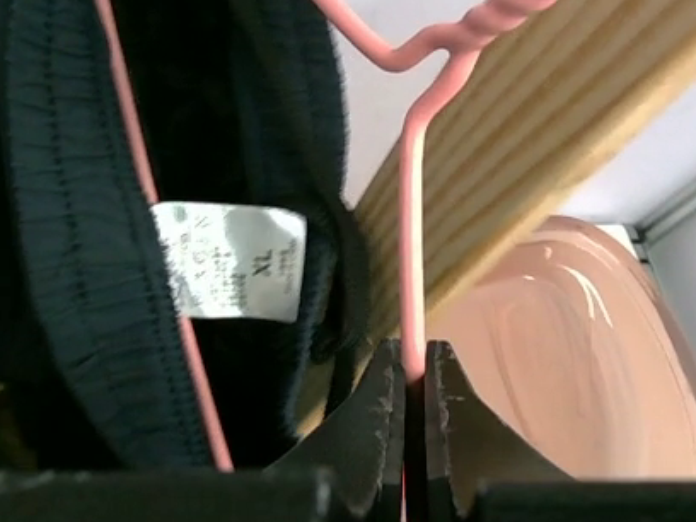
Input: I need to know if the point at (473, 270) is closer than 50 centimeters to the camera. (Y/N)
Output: Y
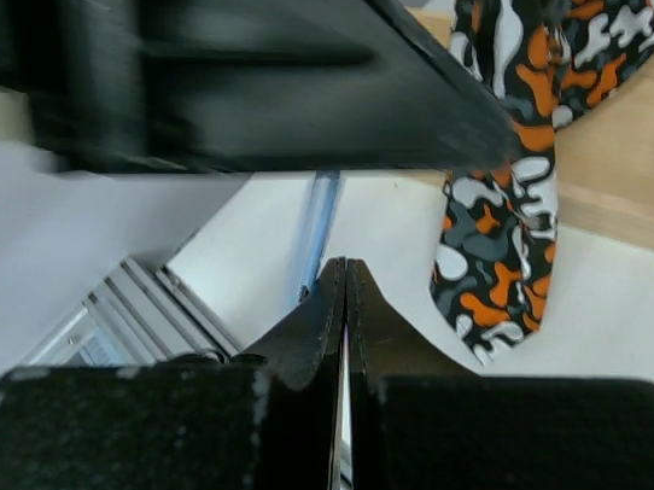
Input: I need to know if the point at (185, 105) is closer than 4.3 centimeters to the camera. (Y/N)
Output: N
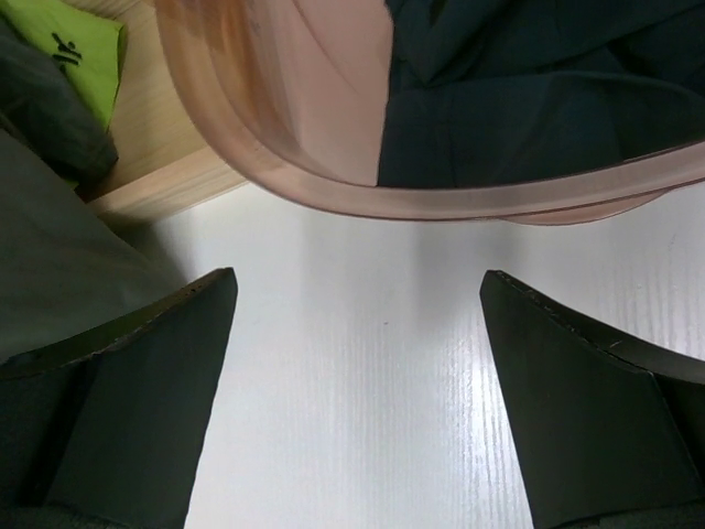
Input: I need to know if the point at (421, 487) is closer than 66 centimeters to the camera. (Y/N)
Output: Y
